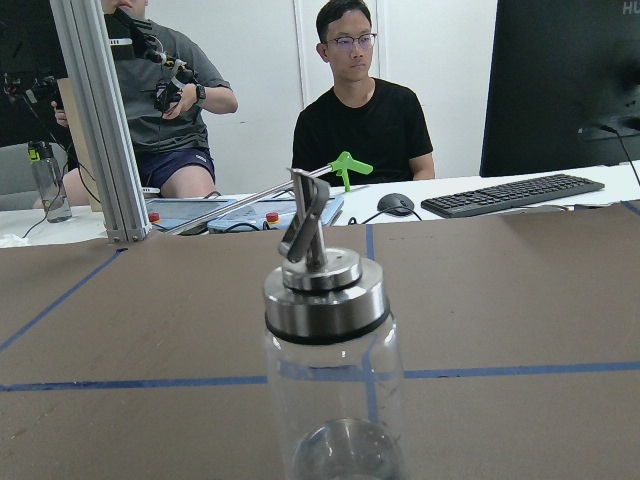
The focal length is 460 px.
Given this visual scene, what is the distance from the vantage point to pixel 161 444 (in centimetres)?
33.8

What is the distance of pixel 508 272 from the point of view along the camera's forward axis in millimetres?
555

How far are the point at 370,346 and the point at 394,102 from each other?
153.7 centimetres

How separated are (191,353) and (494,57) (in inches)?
25.85

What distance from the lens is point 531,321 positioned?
1.474 ft

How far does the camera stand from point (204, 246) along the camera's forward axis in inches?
29.05

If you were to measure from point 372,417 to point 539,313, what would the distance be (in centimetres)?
34.0

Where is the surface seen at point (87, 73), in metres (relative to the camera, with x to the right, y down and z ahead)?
(-0.345, -0.244, 0.682)

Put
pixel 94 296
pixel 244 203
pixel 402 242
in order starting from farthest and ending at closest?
pixel 244 203, pixel 402 242, pixel 94 296

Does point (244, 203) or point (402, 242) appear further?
point (244, 203)

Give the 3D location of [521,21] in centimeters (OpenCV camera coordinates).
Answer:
(32.0, -34.7, 73.7)

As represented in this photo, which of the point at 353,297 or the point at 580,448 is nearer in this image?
the point at 353,297

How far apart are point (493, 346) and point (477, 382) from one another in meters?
0.06

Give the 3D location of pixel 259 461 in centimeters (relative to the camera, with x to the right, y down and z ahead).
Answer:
(-4.2, 15.2, 31.5)

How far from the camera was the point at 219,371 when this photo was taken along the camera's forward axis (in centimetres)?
41.8

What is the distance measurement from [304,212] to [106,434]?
28.6 cm

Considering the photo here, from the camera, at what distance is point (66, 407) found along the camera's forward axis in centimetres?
38.8

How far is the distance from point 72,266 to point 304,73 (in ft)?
6.65

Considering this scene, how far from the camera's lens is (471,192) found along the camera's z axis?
118.8 centimetres

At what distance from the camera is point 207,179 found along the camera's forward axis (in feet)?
5.44

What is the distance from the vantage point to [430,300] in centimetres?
50.7

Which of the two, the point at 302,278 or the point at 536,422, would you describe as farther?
the point at 536,422

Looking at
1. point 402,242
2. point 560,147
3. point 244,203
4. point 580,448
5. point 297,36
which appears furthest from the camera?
point 297,36
